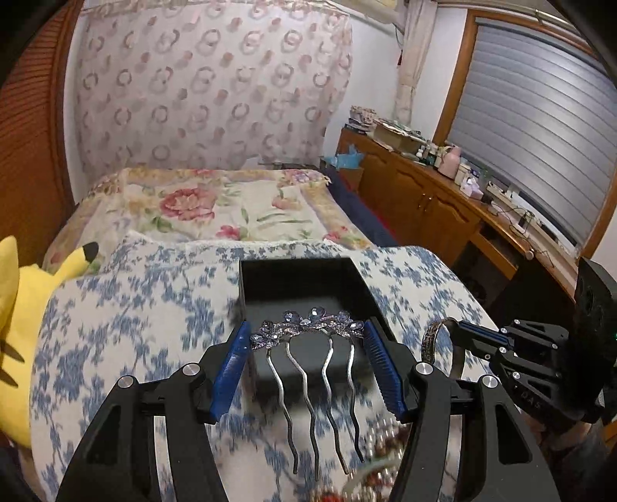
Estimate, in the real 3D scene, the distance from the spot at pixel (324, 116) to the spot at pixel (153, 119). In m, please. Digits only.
1.453
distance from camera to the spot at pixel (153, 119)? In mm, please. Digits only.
1280
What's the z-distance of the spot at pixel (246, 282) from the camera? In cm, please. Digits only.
25.1
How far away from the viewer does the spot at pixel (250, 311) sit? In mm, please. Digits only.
250
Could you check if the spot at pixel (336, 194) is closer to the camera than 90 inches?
Yes
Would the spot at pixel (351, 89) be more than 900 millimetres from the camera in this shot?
Yes
